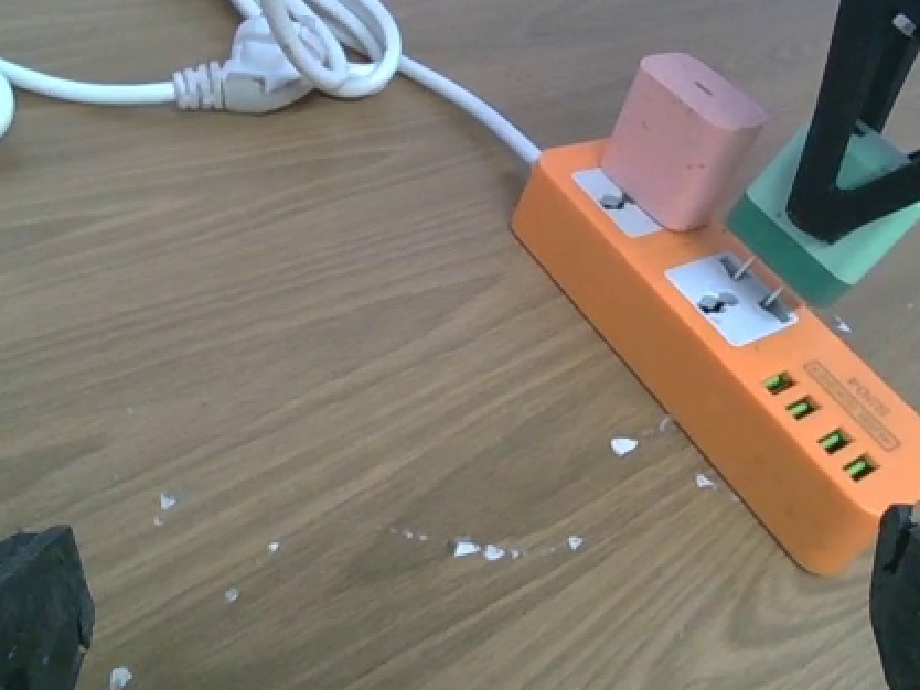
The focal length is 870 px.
If a tool sits on the left side of the pink plug in the camera's view and pushes it sideways, will the pink plug move away from the gripper?
=> yes
Scanning the photo from top to bottom, which of the pink plug or the orange power strip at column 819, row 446 would you reach first?
=> the pink plug
Which side of the frame, left or right, holds the orange power strip?
=> right
Reading the picture upward from its lower edge, which comes last, the orange power strip or the pink plug?
=> the pink plug
Sliding the orange power strip straight sideways out of the frame, which way is the longer trip, left or right?
=> left
In photo terms, if a rope tied to the pink plug is pulled rightwards, does the pink plug move away from the centre or toward the centre?
=> away from the centre
